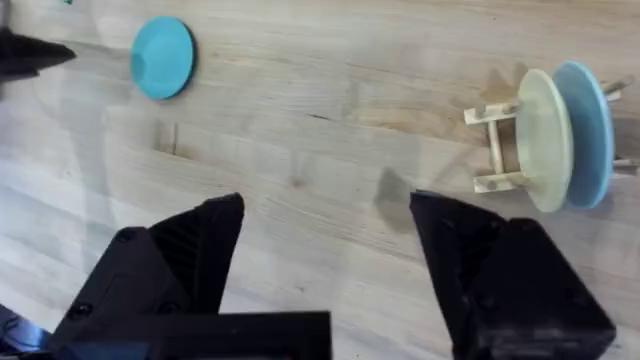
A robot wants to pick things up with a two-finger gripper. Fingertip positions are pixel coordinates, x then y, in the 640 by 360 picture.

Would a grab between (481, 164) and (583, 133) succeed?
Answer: Yes

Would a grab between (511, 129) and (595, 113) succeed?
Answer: Yes

